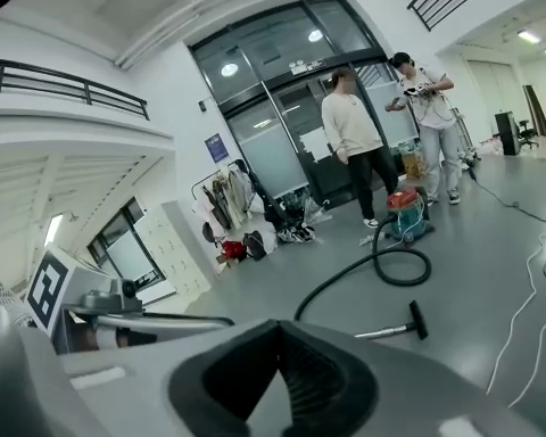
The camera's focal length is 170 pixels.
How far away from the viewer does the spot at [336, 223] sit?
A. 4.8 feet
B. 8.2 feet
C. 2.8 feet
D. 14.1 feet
B

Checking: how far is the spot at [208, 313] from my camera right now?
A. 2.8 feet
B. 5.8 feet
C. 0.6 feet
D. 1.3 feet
B

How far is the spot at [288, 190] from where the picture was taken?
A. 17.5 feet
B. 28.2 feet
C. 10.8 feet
C

